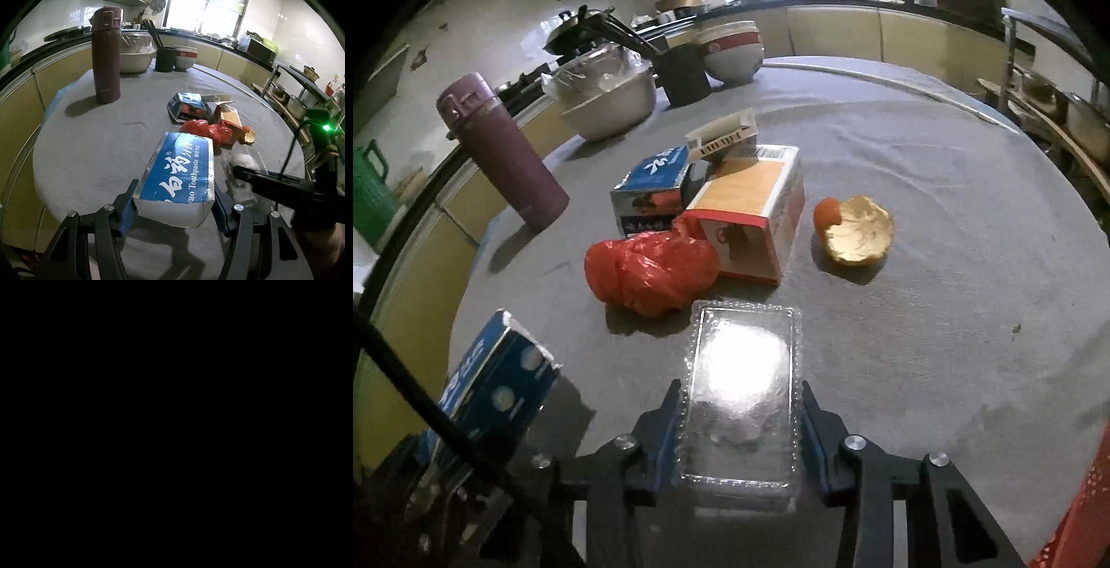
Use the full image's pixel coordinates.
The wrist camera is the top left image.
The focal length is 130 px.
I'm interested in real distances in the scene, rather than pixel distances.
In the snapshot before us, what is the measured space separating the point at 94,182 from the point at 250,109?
1.627ft

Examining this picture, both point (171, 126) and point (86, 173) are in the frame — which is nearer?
point (86, 173)

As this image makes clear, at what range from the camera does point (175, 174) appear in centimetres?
9.9

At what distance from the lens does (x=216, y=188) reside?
0.321 feet

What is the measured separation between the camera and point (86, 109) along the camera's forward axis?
25.0cm

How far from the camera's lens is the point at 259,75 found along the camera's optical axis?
4.039 ft

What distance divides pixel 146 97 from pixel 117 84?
0.267 feet

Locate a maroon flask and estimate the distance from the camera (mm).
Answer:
[107, 58], 198 mm

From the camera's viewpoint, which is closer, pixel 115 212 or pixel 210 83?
pixel 115 212

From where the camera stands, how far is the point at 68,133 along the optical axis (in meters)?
0.20

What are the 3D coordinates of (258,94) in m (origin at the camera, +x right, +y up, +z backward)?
(1.001, 0.621, -1.210)

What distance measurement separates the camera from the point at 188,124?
0.20 m

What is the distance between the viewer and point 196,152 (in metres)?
0.12

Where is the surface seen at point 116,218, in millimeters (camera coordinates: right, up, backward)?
(-35, -44, -69)

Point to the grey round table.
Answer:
[86, 140]

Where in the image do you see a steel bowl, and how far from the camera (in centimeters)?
[134,58], 35.5 centimeters

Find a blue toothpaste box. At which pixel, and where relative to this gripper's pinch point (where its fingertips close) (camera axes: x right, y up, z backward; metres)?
(183, 166), offset (0.009, 0.020, 0.025)

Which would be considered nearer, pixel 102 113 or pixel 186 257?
pixel 186 257

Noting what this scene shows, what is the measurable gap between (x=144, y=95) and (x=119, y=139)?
6.24 inches

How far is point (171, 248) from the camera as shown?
12.4cm

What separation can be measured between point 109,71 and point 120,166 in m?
0.20
